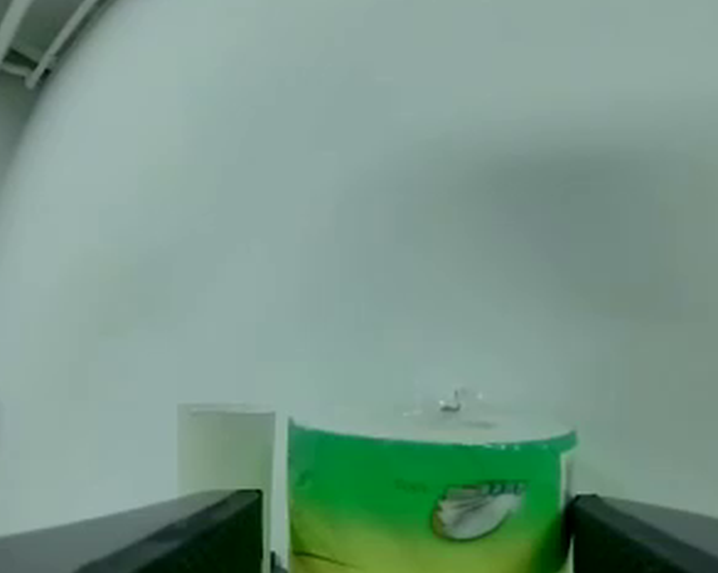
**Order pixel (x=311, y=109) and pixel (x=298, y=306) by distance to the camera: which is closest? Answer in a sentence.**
It's pixel (x=298, y=306).

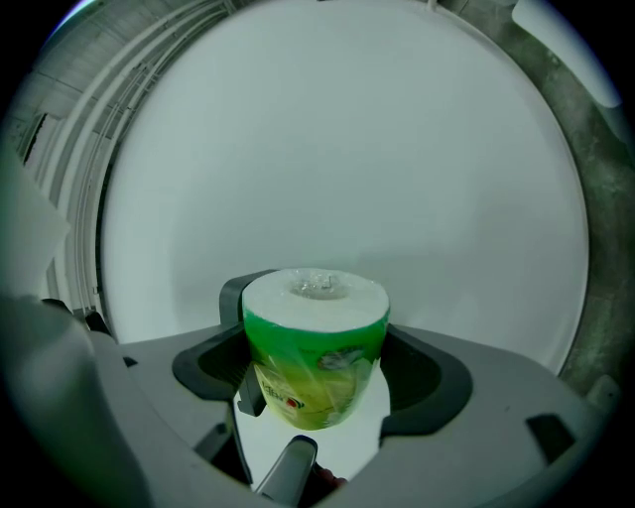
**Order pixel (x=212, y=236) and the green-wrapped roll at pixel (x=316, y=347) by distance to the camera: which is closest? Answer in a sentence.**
It's the green-wrapped roll at pixel (x=316, y=347).

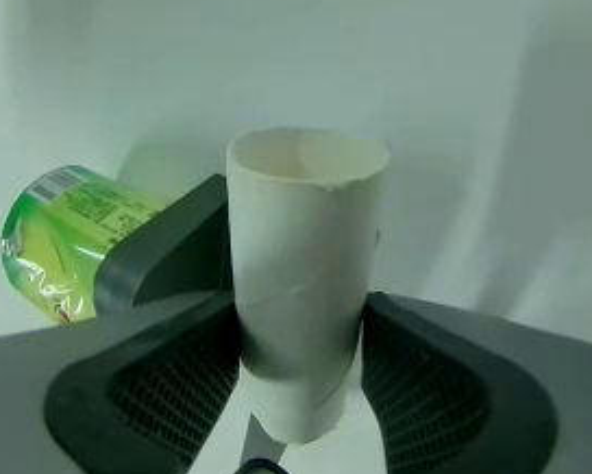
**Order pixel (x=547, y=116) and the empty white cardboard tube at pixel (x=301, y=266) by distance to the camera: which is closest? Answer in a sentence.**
It's the empty white cardboard tube at pixel (x=301, y=266).

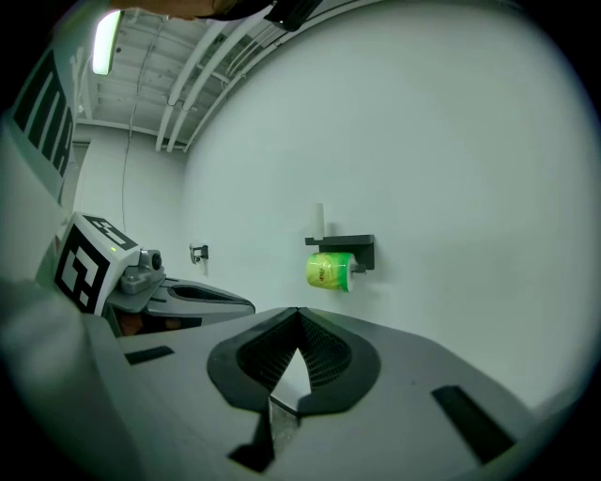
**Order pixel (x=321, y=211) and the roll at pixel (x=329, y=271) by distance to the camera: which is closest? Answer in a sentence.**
It's the roll at pixel (x=329, y=271).

